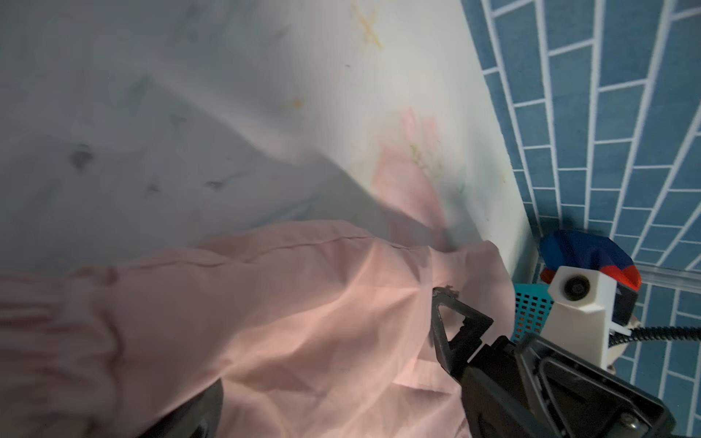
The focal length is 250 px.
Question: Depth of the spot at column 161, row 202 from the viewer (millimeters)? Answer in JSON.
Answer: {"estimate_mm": 99}

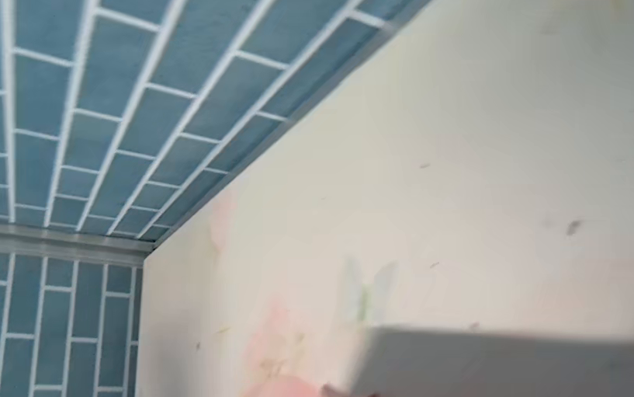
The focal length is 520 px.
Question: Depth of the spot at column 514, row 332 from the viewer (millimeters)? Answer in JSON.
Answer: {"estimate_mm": 174}

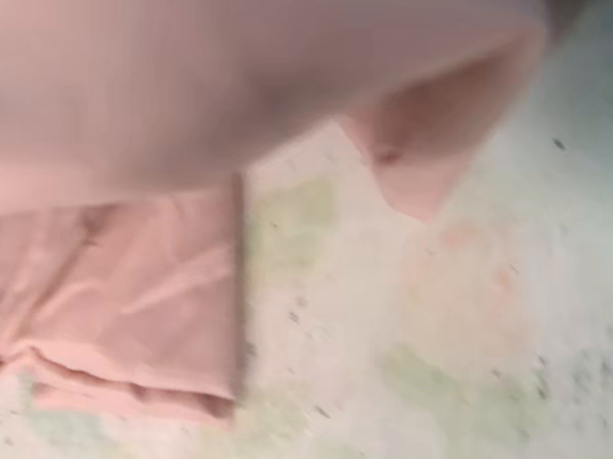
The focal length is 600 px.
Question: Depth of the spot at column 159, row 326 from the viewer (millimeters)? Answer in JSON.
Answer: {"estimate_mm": 211}

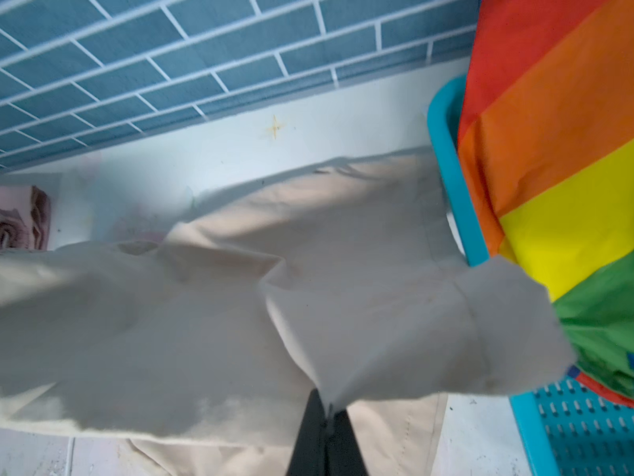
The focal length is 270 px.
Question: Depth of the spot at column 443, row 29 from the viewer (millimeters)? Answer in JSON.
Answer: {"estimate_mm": 316}

